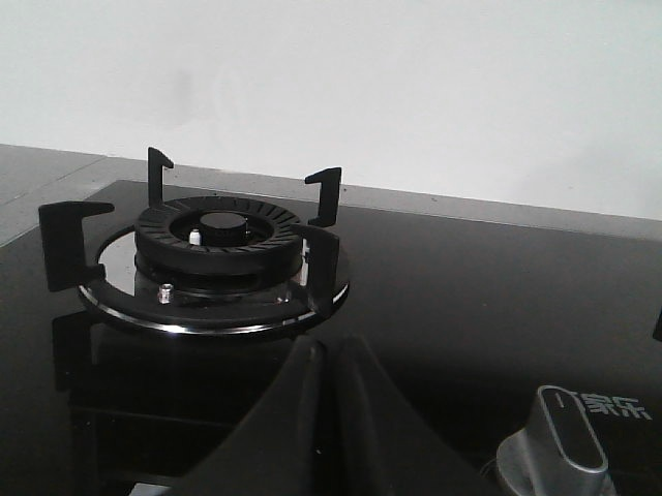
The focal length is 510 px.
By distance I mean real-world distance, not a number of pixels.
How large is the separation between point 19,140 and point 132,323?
457 mm

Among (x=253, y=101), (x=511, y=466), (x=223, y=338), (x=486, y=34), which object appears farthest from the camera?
(x=253, y=101)

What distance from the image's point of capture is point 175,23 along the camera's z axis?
1.832 ft

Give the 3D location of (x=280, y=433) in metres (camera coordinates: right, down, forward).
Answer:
(-0.007, 0.030, 0.075)

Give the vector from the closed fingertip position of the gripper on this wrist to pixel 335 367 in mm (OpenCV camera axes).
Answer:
(2, 40, 151)

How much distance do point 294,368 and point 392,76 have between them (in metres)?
0.515

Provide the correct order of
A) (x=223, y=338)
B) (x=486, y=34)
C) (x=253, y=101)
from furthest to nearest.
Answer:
1. (x=253, y=101)
2. (x=486, y=34)
3. (x=223, y=338)

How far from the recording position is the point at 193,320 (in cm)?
27.9

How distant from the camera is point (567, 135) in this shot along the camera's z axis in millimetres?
579

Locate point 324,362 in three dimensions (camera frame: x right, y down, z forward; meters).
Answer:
(-0.004, 0.071, 0.269)

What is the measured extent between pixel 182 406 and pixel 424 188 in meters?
0.439

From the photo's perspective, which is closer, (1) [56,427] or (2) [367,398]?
(2) [367,398]

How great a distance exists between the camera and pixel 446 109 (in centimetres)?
57.6

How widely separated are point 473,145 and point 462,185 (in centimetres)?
4.9

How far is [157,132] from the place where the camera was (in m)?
0.605

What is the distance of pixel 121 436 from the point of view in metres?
0.210

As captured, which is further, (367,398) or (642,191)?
(642,191)

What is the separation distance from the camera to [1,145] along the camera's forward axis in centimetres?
61.8

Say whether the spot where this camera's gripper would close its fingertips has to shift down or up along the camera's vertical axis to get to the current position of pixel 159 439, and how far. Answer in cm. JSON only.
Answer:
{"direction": "down", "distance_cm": 5.4}

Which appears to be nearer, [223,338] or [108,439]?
[108,439]

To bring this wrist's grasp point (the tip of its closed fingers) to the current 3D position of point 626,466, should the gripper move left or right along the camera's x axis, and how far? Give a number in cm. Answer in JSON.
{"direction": "right", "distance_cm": 12.7}

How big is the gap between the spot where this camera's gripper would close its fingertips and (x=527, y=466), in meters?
0.120

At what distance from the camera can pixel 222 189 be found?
548 mm

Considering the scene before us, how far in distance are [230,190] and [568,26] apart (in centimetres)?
39.5

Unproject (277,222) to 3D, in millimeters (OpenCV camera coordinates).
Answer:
(-38, -3, 362)

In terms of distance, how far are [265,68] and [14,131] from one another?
1.026ft

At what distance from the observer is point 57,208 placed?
0.895ft
